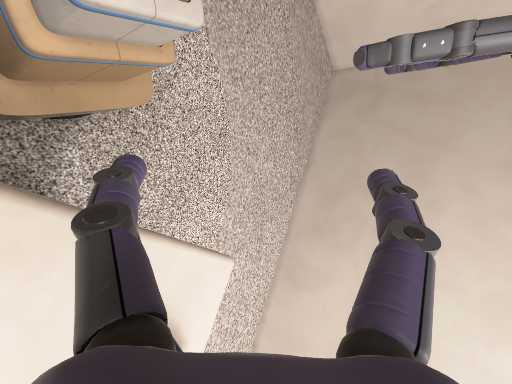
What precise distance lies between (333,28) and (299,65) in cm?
76.6

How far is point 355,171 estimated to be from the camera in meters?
2.269

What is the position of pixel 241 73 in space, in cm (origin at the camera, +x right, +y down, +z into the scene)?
(-10.0, -81.6, 155.7)

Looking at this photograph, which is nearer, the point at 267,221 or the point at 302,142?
the point at 267,221

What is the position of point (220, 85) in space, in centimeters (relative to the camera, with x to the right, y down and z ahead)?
(-22.2, -66.6, 141.5)

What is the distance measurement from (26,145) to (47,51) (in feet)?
1.671

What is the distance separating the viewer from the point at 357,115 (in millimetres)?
2522

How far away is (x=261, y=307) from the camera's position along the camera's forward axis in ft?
6.987

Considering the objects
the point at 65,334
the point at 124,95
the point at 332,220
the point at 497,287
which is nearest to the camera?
the point at 65,334

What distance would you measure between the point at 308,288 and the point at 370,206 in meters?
0.934

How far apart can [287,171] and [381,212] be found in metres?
2.173

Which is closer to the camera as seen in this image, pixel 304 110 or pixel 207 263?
pixel 207 263

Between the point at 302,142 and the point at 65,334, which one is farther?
the point at 302,142

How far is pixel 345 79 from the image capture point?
2.821 m

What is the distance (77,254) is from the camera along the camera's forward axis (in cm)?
7.2

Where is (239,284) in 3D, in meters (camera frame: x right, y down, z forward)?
(-0.132, 0.739, 1.807)

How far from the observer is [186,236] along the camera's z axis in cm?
133.0

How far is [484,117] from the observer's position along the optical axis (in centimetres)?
189.7

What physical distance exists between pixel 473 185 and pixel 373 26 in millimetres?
1834

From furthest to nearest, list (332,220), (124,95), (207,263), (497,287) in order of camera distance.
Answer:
(332,220), (497,287), (124,95), (207,263)

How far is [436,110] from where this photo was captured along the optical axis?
2116 millimetres

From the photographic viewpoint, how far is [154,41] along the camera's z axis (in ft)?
1.787

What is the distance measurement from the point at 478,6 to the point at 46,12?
119.95 inches
